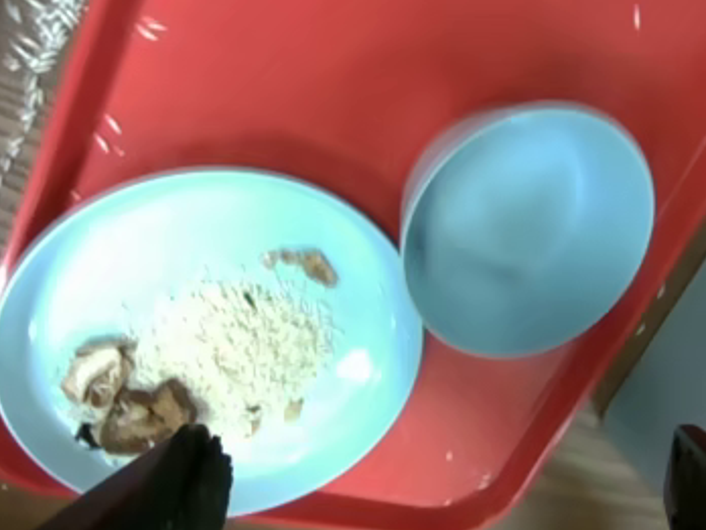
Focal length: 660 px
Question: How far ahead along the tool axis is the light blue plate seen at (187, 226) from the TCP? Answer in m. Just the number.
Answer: 0.184

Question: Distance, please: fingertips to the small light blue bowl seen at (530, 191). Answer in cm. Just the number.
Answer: 24.5

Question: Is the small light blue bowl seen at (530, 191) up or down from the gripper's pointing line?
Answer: down

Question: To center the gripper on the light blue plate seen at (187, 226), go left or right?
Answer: left

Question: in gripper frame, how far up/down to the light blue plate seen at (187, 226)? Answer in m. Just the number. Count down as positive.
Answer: 0.054

